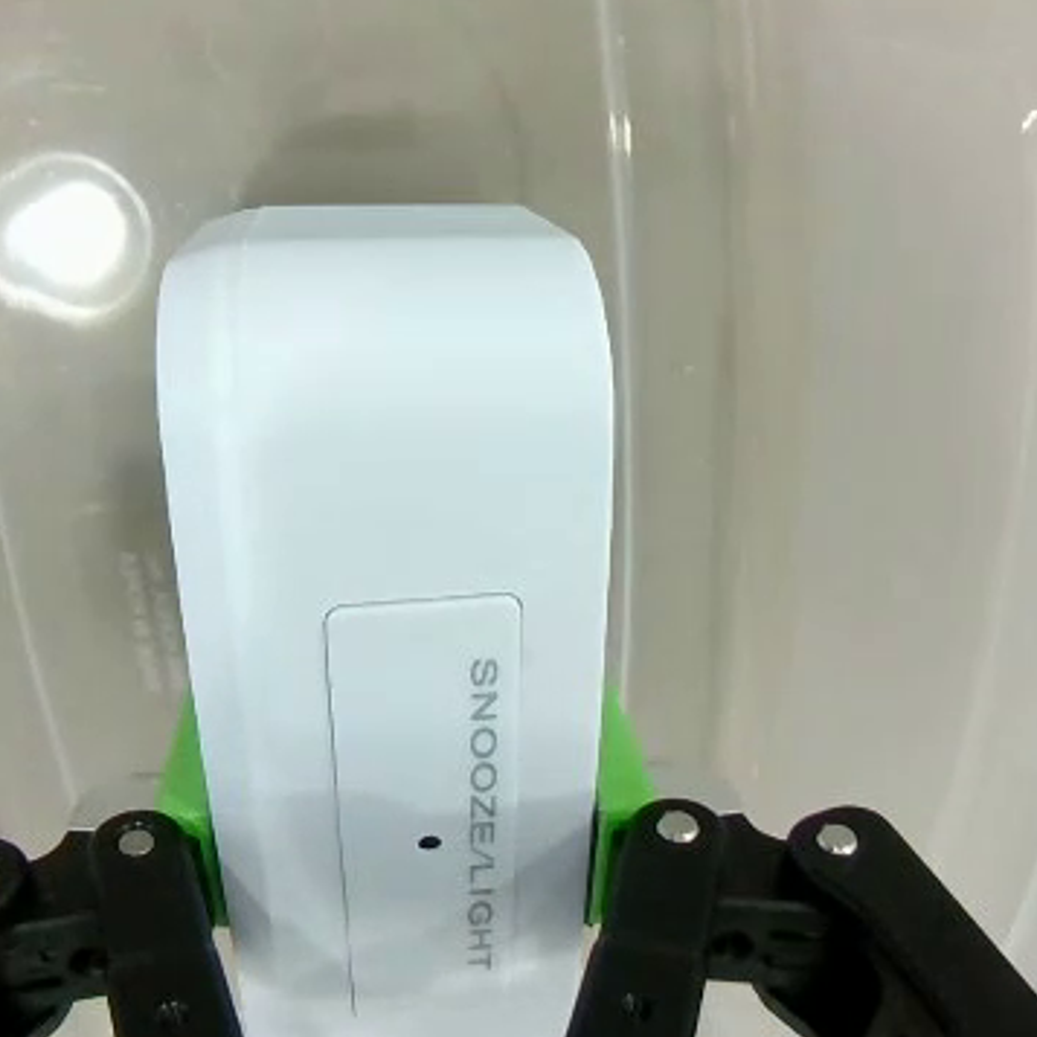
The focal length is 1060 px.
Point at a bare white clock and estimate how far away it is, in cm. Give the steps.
Pixel: (387, 623)
Edge pixels: (187, 634), (602, 626)
Size in the image = sqrt((602 - 187)^2 + (634 - 626)^2) = 415 px
True size ≈ 4.6 cm
Distance from the camera = focal length * true size / size in the image = 1060 * 4.6 / 415 = 11.7 cm
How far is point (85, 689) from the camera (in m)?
0.201
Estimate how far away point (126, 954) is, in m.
0.092
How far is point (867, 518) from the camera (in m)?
0.201
